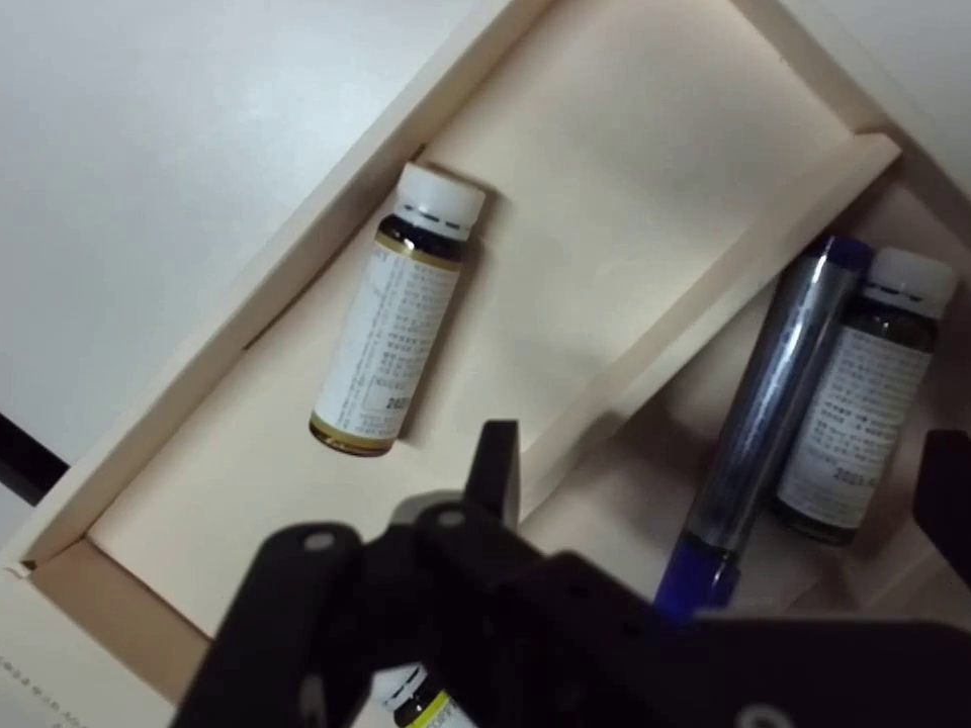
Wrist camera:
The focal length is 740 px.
Physically, the bottle near [415, 259] is about 7.7 cm in length.
The real-world width of the bottle near [415, 259] is close to 2.2 cm.
